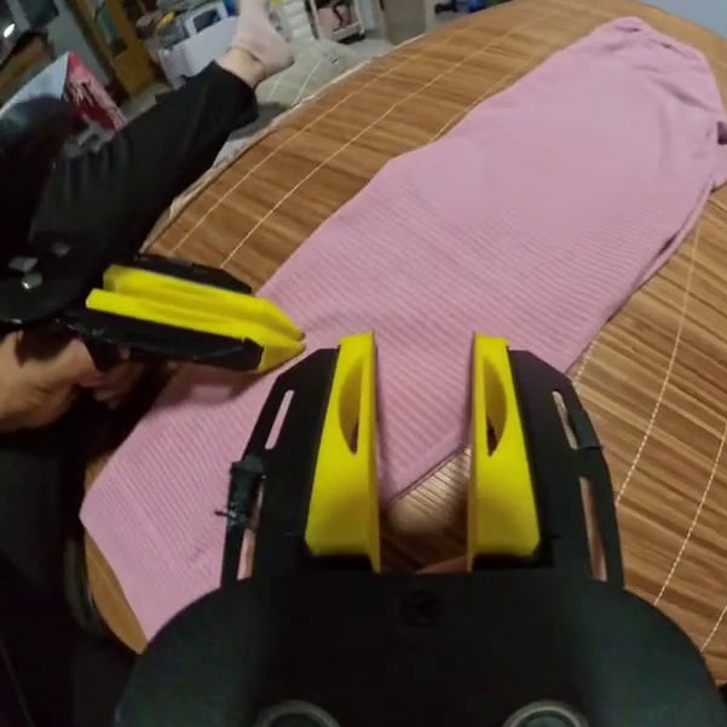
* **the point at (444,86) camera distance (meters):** 0.357
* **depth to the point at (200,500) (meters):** 0.231
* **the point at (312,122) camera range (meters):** 0.376
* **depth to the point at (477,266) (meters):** 0.234
